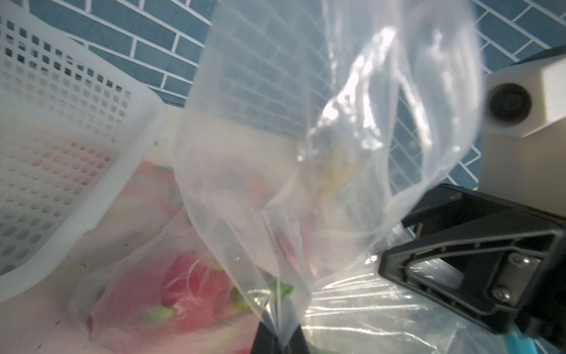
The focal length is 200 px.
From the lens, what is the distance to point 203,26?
0.39 metres

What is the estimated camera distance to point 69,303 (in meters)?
0.19

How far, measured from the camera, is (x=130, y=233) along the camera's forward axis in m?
0.26

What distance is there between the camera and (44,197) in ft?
0.74

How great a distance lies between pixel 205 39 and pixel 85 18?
18.4 centimetres

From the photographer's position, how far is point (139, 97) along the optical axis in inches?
10.61

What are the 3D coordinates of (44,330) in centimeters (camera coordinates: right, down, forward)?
(-20.9, 11.8, 17.6)

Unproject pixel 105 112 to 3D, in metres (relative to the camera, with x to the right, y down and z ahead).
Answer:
(-0.245, -0.103, 0.282)

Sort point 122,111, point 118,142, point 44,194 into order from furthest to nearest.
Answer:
point 118,142 → point 122,111 → point 44,194

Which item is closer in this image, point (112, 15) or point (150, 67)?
point (112, 15)

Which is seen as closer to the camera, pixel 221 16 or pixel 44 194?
pixel 44 194

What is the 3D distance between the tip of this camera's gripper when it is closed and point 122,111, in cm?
32.6

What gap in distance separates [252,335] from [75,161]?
1.047 ft

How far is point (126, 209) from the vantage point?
0.27 metres

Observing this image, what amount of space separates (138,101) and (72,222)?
0.604 ft

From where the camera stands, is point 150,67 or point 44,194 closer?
point 44,194

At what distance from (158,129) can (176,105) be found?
0.770ft

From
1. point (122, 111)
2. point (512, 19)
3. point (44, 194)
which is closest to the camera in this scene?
point (44, 194)

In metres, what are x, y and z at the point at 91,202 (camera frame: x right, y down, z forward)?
(-0.155, 0.009, 0.166)

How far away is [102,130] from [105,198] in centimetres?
18.7

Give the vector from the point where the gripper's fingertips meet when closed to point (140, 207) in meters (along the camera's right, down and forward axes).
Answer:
(-0.195, -0.026, 0.189)

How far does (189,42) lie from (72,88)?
226 mm

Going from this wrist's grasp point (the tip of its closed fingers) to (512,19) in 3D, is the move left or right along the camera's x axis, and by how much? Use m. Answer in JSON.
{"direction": "right", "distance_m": 0.546}

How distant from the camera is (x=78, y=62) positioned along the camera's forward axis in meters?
0.25

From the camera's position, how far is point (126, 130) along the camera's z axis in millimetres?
295

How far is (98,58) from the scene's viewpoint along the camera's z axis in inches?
9.68
